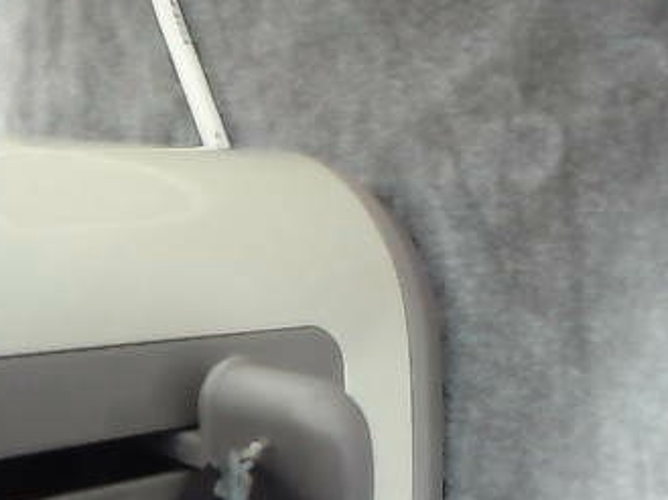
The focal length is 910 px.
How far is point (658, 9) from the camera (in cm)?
15.8
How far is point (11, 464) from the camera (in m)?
0.133
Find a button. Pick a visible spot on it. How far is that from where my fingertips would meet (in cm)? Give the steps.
Where the fingertips would meet: pixel (248, 482), depth ≈ 13.4 cm
Button: pixel (285, 419), depth ≈ 13.5 cm
Ahead = object depth - fingertip depth = 13.5 - 13.4 = 0.1 cm
Right of the fingertips ≈ 0.5 cm
Down from the fingertips ≈ -0.9 cm
Straight-line distance = sqrt(ahead^2 + right^2 + down^2) = sqrt(0.1^2 + 0.5^2 + (-0.9)^2) = 1.0 cm
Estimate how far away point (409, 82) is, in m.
0.198
